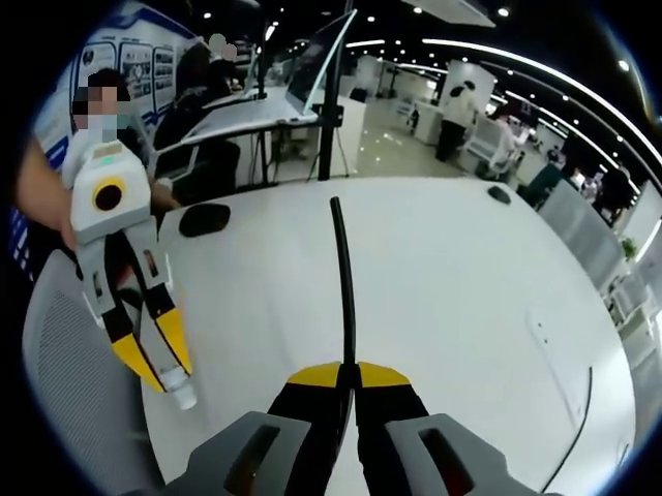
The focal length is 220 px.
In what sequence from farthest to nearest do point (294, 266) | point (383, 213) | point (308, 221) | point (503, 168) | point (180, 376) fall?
point (503, 168) > point (383, 213) > point (308, 221) > point (294, 266) > point (180, 376)

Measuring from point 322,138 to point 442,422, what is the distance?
23.76 inches

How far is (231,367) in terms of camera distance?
7.59 inches

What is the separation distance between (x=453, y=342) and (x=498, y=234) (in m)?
0.354

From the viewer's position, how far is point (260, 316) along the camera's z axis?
0.788ft

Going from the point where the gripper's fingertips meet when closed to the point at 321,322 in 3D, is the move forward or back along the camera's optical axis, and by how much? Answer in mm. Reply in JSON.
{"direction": "forward", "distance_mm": 122}

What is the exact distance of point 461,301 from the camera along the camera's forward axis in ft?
0.962

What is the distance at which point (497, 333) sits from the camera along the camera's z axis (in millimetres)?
258

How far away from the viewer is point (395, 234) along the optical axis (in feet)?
1.225

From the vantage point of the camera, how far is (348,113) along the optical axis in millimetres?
1533

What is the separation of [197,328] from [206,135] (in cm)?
31.8

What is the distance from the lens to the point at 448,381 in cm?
20.9

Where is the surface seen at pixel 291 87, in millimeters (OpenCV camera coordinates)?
(-139, -474, 462)

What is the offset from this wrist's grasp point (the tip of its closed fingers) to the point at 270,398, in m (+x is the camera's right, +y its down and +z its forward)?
(-0.075, 0.080, 0.054)

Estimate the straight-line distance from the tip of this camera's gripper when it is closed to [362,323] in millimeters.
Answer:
131

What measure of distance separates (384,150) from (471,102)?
1594 mm

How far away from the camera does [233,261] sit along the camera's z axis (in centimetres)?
28.7

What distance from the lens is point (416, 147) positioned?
331.7 centimetres

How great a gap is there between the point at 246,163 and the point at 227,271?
1526mm

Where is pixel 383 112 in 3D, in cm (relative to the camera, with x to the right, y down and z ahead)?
(93.0, -320.9, 400.1)

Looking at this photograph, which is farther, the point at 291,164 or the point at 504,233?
the point at 291,164

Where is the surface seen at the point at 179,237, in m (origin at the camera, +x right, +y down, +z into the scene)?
(-0.279, -0.035, 0.302)

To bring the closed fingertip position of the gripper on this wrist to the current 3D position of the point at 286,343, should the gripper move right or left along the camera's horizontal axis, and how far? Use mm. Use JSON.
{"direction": "left", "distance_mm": 65}

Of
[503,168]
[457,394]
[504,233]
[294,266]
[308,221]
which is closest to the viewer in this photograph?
[457,394]

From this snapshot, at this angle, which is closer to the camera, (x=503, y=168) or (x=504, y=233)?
(x=504, y=233)

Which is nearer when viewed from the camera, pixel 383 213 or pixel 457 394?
pixel 457 394

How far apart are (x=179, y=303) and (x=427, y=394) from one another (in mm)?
327
